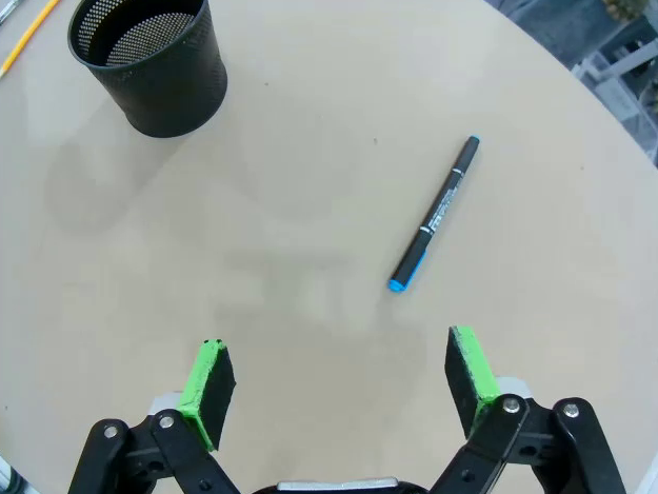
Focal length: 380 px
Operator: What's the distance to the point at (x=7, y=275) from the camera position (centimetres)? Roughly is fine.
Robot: I'd estimate 21 centimetres.
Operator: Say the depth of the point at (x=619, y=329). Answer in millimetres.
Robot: 276 millimetres, roughly.
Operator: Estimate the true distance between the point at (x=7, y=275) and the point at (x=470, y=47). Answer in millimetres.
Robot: About 417 millimetres apart.
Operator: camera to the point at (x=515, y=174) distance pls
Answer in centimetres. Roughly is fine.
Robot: About 27 centimetres.
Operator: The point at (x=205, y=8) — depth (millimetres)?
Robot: It's about 162 millimetres away.
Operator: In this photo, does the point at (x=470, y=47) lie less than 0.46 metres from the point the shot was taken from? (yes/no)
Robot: Yes
